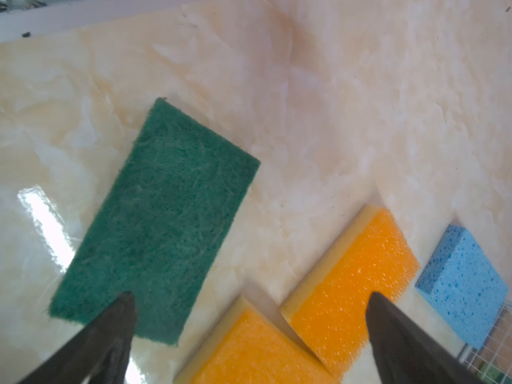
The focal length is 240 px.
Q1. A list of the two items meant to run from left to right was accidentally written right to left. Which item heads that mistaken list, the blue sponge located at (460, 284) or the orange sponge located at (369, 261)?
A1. the blue sponge

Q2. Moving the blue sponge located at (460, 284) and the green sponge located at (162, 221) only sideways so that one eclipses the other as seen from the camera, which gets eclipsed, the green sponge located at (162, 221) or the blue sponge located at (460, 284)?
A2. the blue sponge

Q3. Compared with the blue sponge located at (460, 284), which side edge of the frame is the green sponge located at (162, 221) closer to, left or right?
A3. left

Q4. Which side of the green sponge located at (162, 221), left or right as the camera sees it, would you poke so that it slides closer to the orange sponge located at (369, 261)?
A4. left

